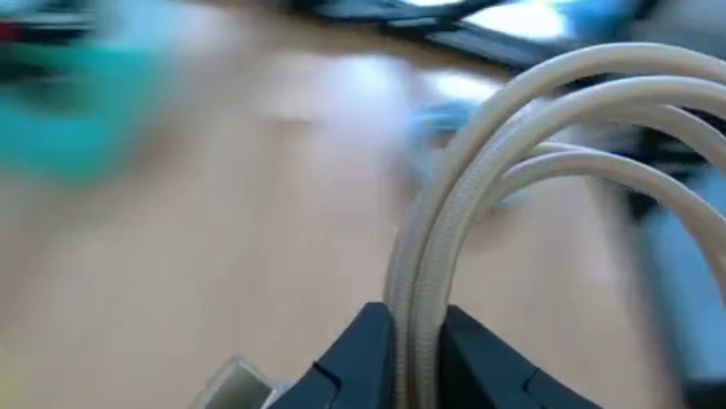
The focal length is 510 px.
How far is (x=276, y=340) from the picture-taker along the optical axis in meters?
0.341

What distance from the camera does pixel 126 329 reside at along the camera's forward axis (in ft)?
1.043

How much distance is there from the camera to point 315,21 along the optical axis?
61.1cm

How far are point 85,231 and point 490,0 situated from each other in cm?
48.7

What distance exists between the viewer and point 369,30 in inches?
24.79

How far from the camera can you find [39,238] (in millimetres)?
341

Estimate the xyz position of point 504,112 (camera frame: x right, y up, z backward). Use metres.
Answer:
(0.030, 0.020, -0.111)

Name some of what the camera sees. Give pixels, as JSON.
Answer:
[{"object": "cream cable coil", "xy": [591, 249]}]

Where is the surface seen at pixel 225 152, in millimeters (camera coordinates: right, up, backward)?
(-119, 44, -440)

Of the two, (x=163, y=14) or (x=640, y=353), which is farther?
(x=163, y=14)

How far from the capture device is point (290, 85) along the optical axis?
523mm

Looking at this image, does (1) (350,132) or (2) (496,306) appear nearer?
(2) (496,306)

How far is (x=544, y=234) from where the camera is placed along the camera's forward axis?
488 mm

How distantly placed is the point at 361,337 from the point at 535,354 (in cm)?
35.1

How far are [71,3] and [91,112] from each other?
99mm

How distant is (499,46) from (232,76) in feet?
1.138

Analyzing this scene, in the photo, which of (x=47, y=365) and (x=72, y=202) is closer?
(x=47, y=365)

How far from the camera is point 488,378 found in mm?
71
